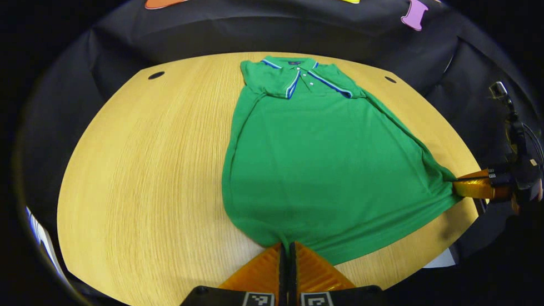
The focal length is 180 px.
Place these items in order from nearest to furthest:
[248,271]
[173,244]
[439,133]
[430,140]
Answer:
[248,271], [173,244], [430,140], [439,133]

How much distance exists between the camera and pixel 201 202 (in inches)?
7.22

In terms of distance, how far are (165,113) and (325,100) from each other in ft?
1.004

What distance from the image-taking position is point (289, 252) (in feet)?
0.397

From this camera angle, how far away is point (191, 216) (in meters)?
0.171

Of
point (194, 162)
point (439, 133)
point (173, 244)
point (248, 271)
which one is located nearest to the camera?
point (248, 271)

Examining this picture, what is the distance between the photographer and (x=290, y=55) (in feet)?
1.751

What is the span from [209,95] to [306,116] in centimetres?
19.5

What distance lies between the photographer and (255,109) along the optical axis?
29.1 centimetres

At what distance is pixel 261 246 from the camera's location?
155 mm

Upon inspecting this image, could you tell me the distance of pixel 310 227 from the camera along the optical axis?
0.555ft

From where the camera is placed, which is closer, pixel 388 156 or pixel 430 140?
pixel 388 156

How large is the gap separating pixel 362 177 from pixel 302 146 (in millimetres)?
95

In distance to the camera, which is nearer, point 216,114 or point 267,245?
point 267,245

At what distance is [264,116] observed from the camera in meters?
0.281

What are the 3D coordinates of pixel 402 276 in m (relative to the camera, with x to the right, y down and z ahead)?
(0.161, 0.172, 0.121)

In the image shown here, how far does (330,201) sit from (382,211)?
7.4 cm

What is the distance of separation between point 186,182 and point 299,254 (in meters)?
0.160

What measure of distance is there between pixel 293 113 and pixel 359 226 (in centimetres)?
21.8

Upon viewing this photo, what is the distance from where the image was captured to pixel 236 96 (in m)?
0.324

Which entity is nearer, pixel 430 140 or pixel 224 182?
pixel 224 182

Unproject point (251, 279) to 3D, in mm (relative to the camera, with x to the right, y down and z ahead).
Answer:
(-15, 85, 81)

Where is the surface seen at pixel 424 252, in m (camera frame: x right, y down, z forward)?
(0.212, 0.152, 0.138)
